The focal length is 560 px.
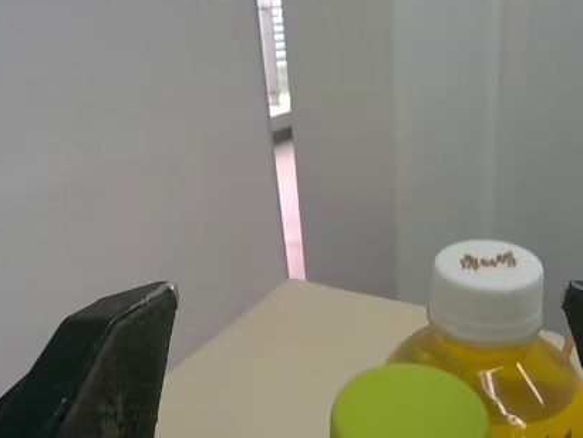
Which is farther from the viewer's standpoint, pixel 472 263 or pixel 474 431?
pixel 472 263

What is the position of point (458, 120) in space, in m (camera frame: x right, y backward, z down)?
(0.256, -0.853, -0.150)

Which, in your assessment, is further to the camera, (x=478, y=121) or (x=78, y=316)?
(x=478, y=121)

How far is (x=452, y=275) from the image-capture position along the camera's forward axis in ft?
0.47

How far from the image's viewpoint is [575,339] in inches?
3.83

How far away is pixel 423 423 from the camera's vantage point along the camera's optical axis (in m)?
0.09

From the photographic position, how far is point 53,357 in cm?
7.0

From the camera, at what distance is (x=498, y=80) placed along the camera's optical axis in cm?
82.7

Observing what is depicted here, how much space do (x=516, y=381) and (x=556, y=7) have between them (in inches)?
31.29

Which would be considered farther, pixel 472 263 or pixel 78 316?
pixel 472 263

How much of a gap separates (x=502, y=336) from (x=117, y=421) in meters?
0.10

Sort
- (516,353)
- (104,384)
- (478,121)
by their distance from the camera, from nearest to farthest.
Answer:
(104,384) < (516,353) < (478,121)

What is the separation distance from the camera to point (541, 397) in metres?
0.14

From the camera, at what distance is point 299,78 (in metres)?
0.94

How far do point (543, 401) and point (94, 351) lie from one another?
4.71 inches

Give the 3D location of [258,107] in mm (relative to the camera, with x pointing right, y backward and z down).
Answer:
(-49, -857, -166)

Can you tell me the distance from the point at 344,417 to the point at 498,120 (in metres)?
0.83

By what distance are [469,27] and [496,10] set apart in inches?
1.70

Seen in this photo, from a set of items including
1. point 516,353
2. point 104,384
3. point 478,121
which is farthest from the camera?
point 478,121

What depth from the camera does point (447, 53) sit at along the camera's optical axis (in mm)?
832

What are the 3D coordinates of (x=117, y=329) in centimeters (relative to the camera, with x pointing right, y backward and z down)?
(-2.3, -7.5, 1.5)

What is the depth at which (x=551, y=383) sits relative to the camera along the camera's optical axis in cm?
14.5

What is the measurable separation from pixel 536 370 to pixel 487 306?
2.6 centimetres
